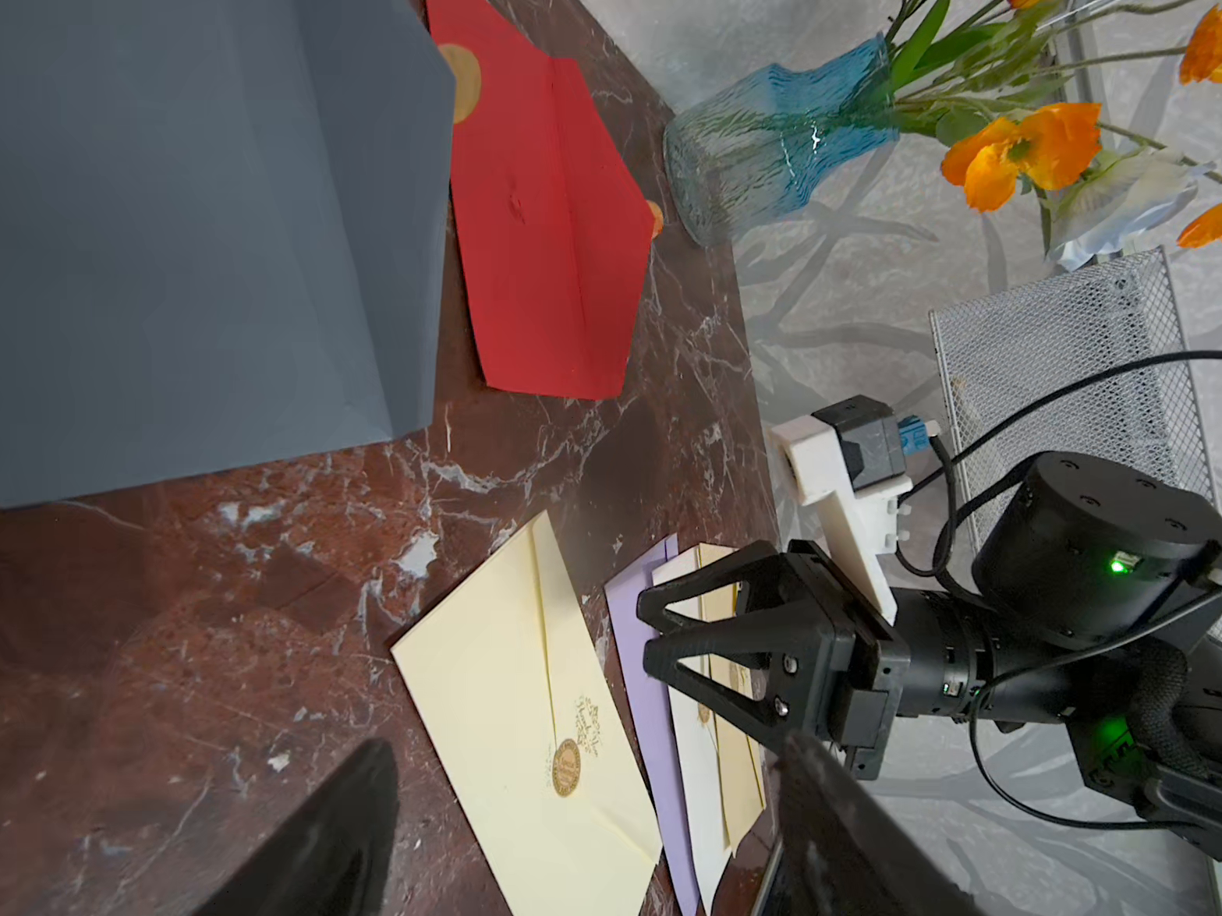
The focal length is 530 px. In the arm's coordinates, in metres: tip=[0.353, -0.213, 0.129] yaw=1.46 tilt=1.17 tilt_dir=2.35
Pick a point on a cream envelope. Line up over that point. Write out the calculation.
Cream envelope: pixel (490, 688)
Going straight down, the gripper lands at: (262, 721)
Gap right in the picture ≈ 0.095 m
Gap up in the picture ≈ 0.005 m
Picture right, in the arm's axes = (cos(yaw), sin(yaw)) = (cos(1.46), sin(1.46)) = (0.111, 0.994)
Picture up, in the arm's axes = (-sin(yaw), cos(yaw)) = (-0.994, 0.111)
Move = gap right * picture right + gap up * picture up = 0.095 * (0.111, 0.994) + 0.005 * (-0.994, 0.111) = (0.006, 0.095) m
Goal = tip + move = (0.353, -0.213) + (0.006, 0.095) = (0.359, -0.118) m
Distance to move = sqrt(0.006^2 + 0.095^2) = 0.095 m
Lined up before the move (within 0.02 m)? 0.095 >= 0.02, so no
